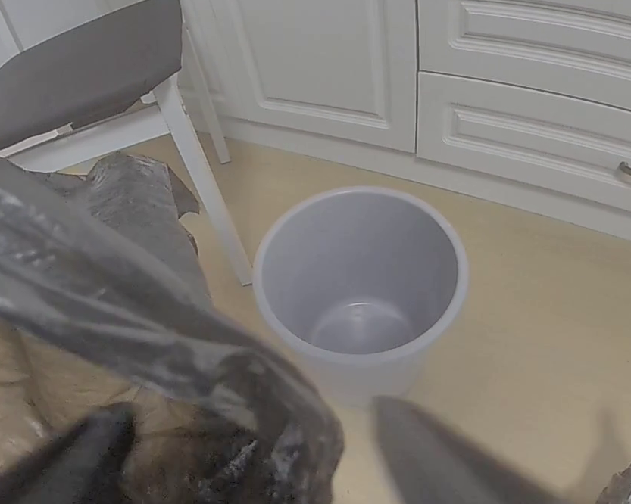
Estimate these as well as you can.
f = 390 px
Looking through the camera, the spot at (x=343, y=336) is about 629 mm away.
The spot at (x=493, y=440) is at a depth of 508 mm.
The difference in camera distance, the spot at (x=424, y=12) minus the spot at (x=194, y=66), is -216 mm.
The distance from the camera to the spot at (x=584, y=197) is 628 mm.
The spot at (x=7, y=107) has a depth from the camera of 377 mm.
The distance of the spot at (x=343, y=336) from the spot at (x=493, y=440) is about 267 mm.
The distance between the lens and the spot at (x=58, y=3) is 688 mm.
